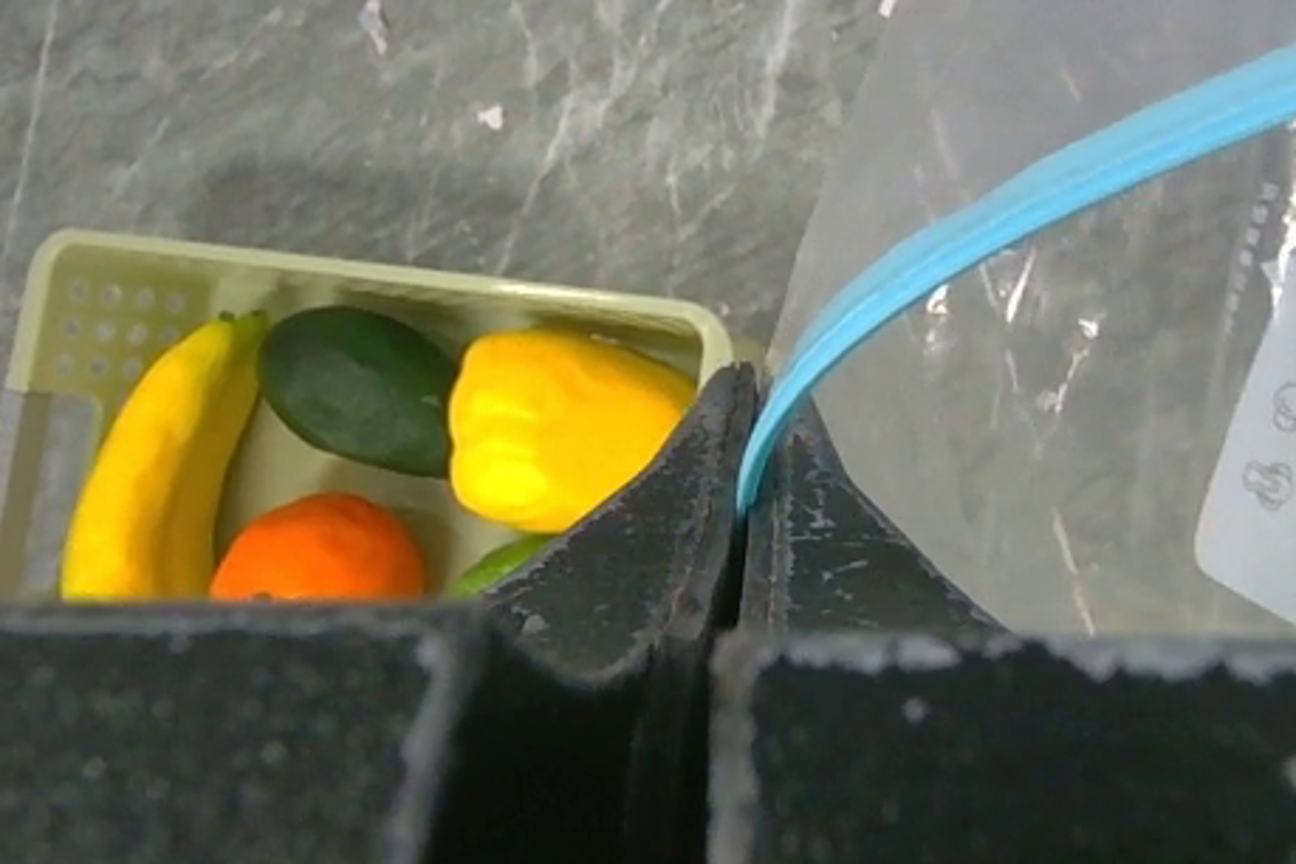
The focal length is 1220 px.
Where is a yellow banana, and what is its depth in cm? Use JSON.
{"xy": [148, 501], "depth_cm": 46.8}
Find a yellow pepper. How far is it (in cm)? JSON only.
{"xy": [566, 408], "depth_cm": 41.8}
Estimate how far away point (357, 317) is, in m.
0.47
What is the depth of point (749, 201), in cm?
48.1
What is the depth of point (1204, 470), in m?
0.42
